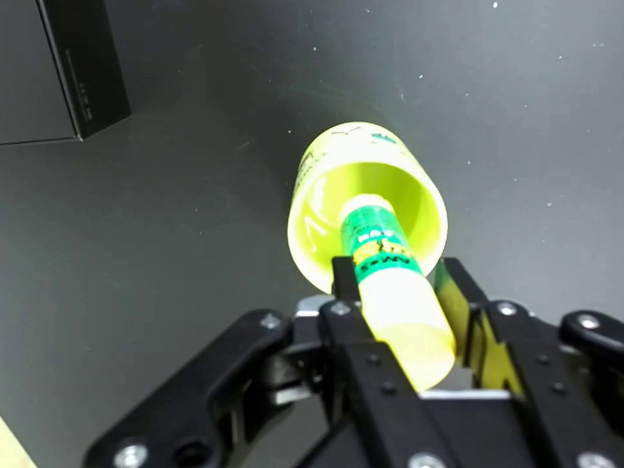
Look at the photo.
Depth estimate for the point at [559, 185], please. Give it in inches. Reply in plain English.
Along the camera's viewing axis, the point at [559, 185] is 13.5 inches out.
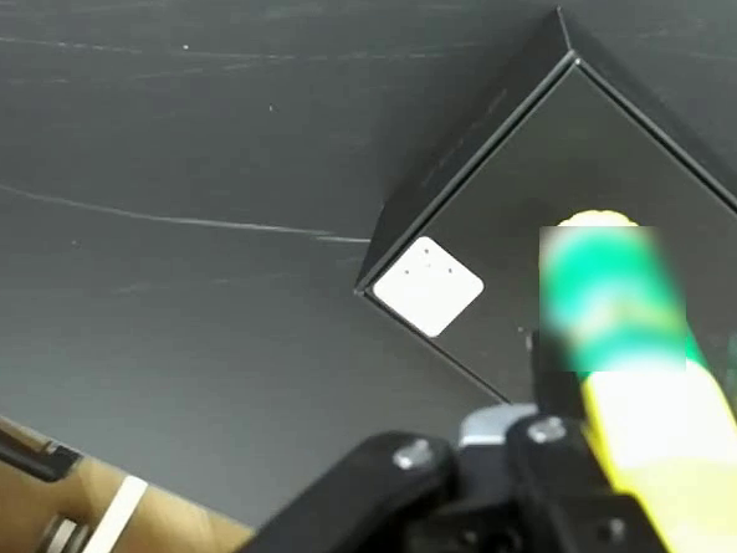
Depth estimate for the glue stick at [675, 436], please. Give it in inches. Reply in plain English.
Along the camera's viewing axis, the glue stick at [675, 436] is 5.3 inches out.
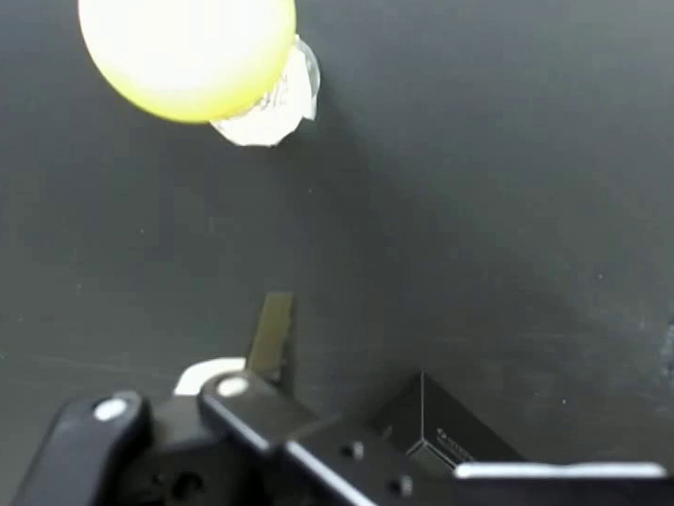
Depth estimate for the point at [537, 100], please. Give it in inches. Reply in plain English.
Along the camera's viewing axis, the point at [537, 100] is 14.9 inches out.
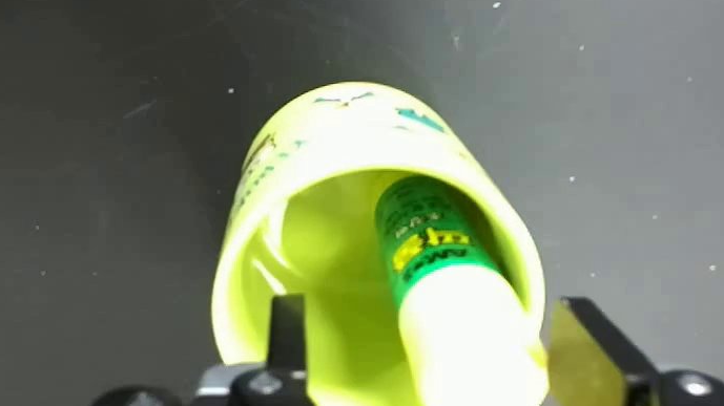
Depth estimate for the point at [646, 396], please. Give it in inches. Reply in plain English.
Along the camera's viewing axis, the point at [646, 396] is 5.2 inches out.
